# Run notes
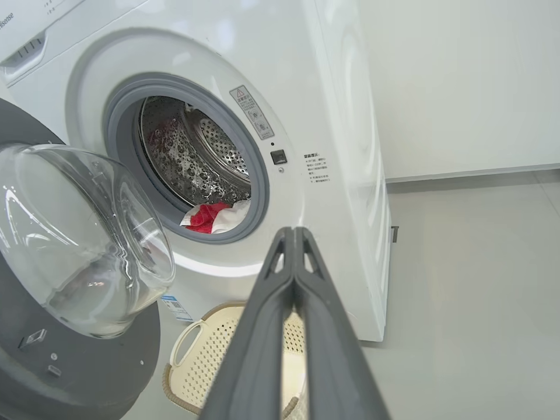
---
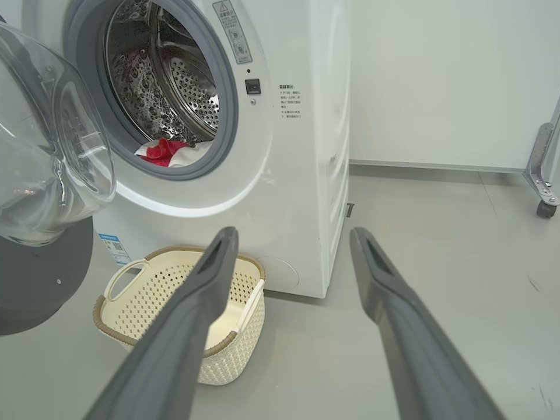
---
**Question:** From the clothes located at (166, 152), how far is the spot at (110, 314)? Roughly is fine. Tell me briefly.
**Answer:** Just about 33 centimeters.

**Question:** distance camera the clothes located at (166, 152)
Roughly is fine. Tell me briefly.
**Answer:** Its depth is about 60 centimeters.

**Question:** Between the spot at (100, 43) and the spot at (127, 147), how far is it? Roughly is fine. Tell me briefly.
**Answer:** I get 18 centimeters.

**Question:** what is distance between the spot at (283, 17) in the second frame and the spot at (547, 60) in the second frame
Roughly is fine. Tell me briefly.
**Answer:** approx 80 centimeters

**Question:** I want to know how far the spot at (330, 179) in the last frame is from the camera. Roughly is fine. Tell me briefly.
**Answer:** Roughly 54 centimeters.

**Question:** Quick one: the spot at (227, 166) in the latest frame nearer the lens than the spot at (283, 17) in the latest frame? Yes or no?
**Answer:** No

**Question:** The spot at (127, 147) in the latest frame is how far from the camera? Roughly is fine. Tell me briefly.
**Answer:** 59 centimeters.

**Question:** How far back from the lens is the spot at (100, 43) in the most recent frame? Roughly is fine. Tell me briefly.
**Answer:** I'd estimate 53 centimeters.

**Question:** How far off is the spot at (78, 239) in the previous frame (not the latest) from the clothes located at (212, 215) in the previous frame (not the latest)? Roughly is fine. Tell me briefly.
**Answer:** That's roughly 32 centimeters.

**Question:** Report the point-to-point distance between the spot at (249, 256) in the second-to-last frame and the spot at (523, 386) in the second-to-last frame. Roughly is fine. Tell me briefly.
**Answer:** It comes to 53 centimeters.

